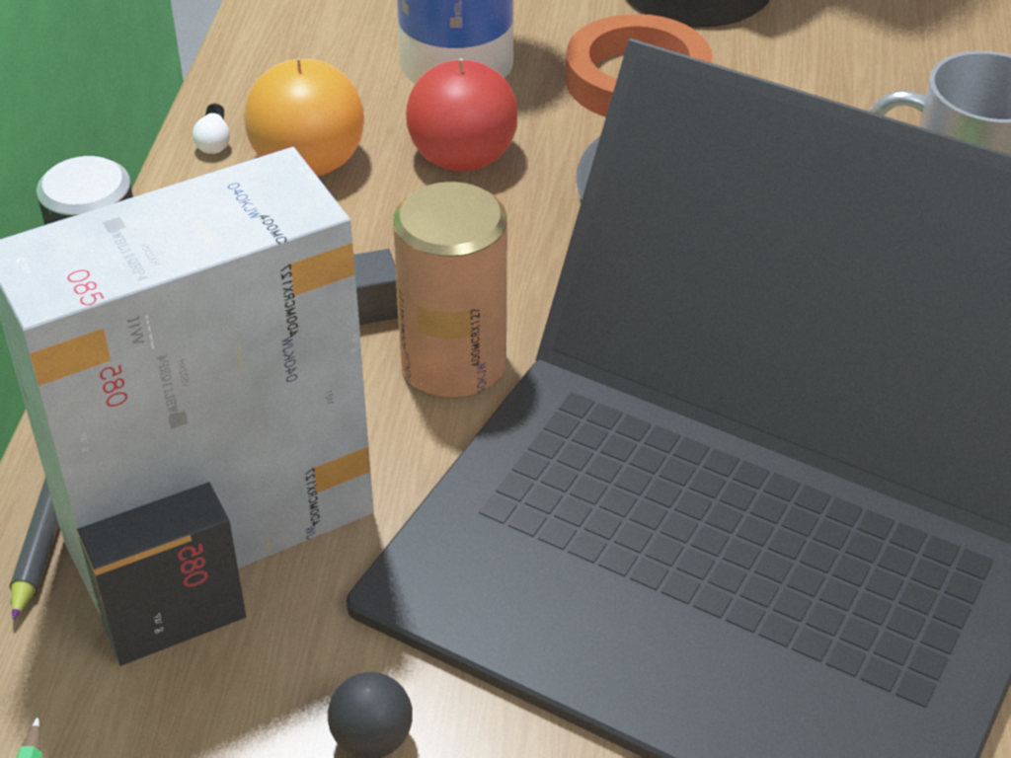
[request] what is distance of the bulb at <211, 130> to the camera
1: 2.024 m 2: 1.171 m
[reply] 2
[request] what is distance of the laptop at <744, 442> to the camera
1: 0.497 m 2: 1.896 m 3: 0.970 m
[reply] 3
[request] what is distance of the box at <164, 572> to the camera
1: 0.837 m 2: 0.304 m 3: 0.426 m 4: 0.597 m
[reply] 1
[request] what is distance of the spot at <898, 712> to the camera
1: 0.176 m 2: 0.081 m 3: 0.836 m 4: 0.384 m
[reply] 3
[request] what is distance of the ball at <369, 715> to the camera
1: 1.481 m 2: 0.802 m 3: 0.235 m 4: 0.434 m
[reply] 2
